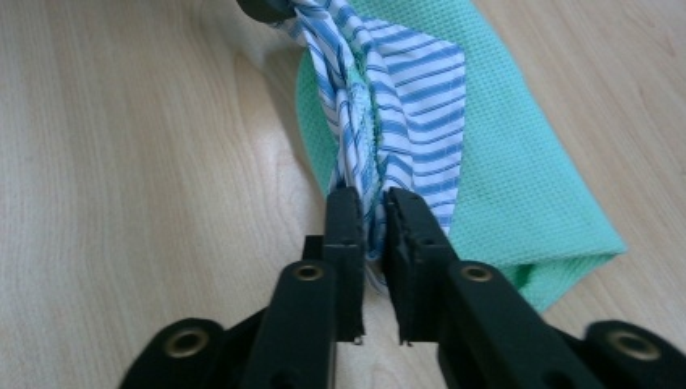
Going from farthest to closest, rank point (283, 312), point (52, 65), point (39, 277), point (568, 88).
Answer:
point (568, 88)
point (52, 65)
point (39, 277)
point (283, 312)

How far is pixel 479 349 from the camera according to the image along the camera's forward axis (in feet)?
0.181

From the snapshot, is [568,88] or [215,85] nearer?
[215,85]

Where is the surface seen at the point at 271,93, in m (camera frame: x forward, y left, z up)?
(0.168, 0.034, 0.048)

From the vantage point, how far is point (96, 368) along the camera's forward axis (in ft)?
0.385

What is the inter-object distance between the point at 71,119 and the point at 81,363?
0.096m

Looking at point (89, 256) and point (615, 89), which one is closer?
point (89, 256)

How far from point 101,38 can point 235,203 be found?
10.3cm

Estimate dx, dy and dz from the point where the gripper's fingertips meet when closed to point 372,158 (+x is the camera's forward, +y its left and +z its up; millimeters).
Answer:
(2, -1, 18)

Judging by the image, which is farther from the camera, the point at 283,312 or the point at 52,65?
the point at 52,65

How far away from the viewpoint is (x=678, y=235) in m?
0.185

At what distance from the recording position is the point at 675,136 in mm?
211

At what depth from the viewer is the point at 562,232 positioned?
15.4 cm

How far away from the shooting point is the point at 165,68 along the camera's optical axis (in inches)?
6.41

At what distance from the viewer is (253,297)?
13.4 cm

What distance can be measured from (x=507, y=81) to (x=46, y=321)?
0.695ft

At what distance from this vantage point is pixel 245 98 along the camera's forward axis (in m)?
0.165

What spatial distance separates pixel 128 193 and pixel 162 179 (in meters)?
0.014

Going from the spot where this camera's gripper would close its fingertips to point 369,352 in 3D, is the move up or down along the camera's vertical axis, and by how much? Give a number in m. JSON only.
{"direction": "down", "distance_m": 0.055}

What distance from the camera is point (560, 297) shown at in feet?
0.519

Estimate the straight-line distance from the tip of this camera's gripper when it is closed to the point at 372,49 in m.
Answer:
0.059

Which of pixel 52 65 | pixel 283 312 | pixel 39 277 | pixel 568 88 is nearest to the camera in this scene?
pixel 283 312

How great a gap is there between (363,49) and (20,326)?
150 mm

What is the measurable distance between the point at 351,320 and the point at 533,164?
13.1cm

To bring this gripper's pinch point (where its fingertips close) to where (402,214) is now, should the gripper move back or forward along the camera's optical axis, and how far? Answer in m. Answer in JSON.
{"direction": "back", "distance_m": 0.022}

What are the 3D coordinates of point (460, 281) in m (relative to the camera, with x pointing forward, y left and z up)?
(0.067, -0.022, -0.017)

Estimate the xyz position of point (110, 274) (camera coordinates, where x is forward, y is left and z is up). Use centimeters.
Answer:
(12.8, 8.5, -3.0)
